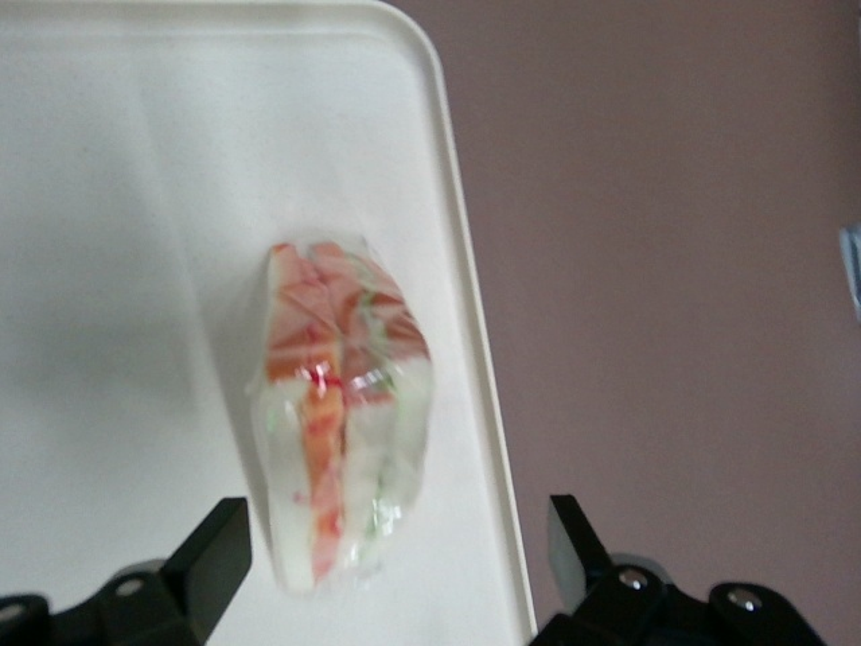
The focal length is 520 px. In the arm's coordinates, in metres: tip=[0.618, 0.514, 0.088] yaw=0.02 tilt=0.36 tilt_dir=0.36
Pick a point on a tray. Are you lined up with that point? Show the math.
Tray: pixel (123, 162)
Going straight down, the gripper lands at: (377, 469)
Error right in the picture ~ -0.091 m
Error up in the picture ~ 0.121 m
Picture right, in the arm's axes = (cos(yaw), sin(yaw)) = (cos(0.02), sin(0.02)) = (1.000, 0.020)
Picture up, in the arm's axes = (-sin(yaw), cos(yaw)) = (-0.020, 1.000)
Move = error right * picture right + error up * picture up = -0.091 * (1.000, 0.020) + 0.121 * (-0.020, 1.000) = (-0.093, 0.119) m
New position = tip + move = (0.618, 0.514) + (-0.093, 0.119) = (0.525, 0.633) m
Distance to move = sqrt((-0.093)**2 + 0.119**2) = 0.151 m
Lined up (within 0.02 m)? 0.151 >= 0.02, so no
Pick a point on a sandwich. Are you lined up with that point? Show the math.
Sandwich: pixel (338, 405)
Going straight down, the gripper lands at: (377, 469)
Error right in the picture ~ -0.014 m
Error up in the picture ~ 0.026 m
Picture right, in the arm's axes = (cos(yaw), sin(yaw)) = (cos(0.02), sin(0.02)) = (1.000, 0.020)
Picture up, in the arm's axes = (-sin(yaw), cos(yaw)) = (-0.020, 1.000)
Move = error right * picture right + error up * picture up = -0.014 * (1.000, 0.020) + 0.026 * (-0.020, 1.000) = (-0.015, 0.026) m
New position = tip + move = (0.618, 0.514) + (-0.015, 0.026) = (0.603, 0.540) m
Distance to move = sqrt((-0.015)**2 + 0.026**2) = 0.030 m
Lined up (within 0.02 m)? 0.030 >= 0.02, so no
